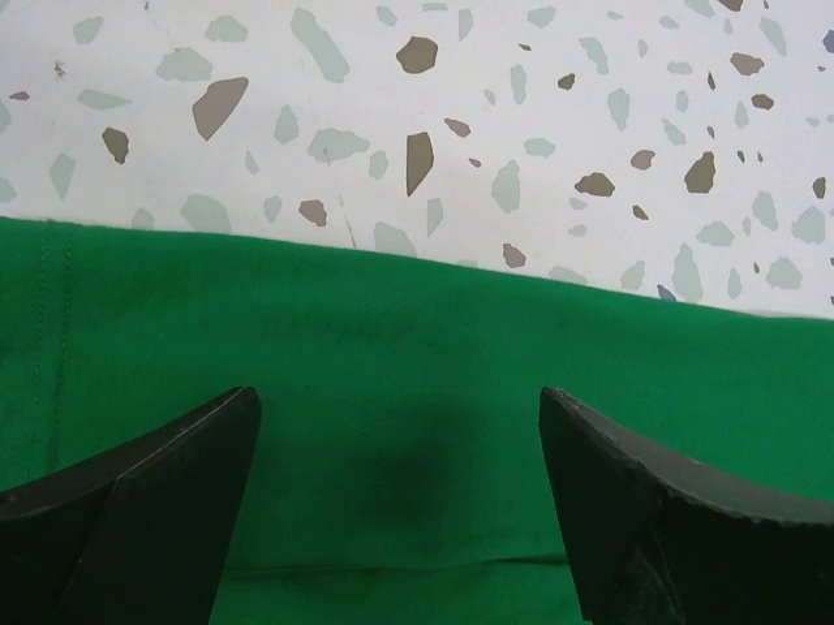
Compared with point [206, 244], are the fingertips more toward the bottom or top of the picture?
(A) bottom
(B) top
(A)
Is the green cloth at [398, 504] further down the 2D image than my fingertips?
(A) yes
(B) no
(A)
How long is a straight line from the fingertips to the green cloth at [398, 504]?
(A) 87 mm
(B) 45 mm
(B)
